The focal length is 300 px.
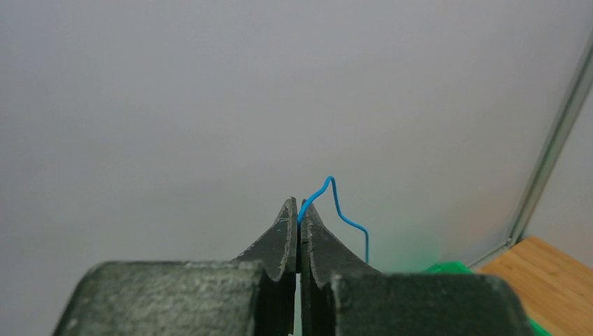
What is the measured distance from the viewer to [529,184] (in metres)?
0.74

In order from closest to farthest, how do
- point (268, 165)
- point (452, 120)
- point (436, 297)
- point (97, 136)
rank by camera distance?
1. point (436, 297)
2. point (97, 136)
3. point (268, 165)
4. point (452, 120)

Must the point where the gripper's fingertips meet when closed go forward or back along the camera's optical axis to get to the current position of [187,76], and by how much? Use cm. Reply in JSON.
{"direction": "forward", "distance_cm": 12.5}

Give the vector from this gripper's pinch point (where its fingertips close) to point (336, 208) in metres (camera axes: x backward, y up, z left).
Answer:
(-0.290, -0.037, -0.052)

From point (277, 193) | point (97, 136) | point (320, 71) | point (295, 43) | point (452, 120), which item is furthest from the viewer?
point (452, 120)

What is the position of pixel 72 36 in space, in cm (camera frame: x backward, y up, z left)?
(-22.5, 10.1, 17.3)

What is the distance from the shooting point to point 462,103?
0.48 metres

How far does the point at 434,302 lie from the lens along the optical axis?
3.2 centimetres

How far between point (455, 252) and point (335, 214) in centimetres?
43.3

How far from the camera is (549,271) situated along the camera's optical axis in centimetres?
69.7

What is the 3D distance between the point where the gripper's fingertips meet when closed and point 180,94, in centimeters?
19.1

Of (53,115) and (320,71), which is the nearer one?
(53,115)

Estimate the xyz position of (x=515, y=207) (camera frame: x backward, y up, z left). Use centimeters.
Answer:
(-76.9, -9.4, -54.9)

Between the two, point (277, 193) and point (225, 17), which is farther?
point (277, 193)

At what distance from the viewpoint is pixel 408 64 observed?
389 mm

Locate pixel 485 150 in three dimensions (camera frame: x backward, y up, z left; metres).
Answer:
(-0.573, 0.038, -0.351)

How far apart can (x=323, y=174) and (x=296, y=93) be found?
0.12 metres

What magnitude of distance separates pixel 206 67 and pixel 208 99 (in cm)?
3.0

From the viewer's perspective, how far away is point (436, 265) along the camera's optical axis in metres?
0.68

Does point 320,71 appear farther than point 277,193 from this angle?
No

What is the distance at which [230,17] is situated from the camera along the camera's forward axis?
27.0 centimetres

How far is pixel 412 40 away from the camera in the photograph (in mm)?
376

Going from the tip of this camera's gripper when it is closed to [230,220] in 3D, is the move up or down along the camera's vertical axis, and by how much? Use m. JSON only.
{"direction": "down", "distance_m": 0.043}

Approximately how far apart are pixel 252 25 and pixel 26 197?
0.25 m

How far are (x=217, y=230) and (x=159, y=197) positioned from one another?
0.08 meters

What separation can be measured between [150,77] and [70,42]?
2.28 inches

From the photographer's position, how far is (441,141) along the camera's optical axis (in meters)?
0.49
